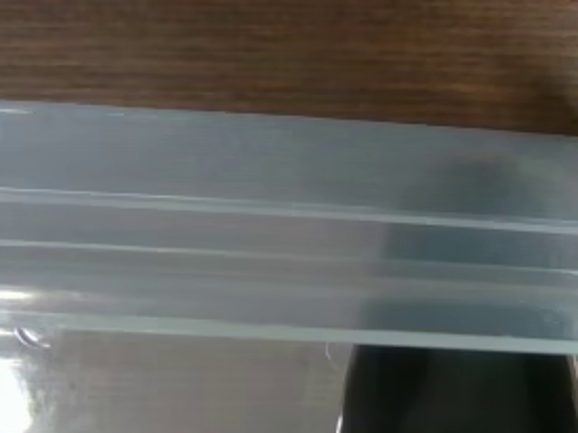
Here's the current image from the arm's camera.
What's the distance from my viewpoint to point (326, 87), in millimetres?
155
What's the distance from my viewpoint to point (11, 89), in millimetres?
167
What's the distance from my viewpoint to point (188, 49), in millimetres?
157
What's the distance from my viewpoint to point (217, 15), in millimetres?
153
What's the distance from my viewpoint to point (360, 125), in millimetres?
156
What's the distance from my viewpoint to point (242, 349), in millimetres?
185
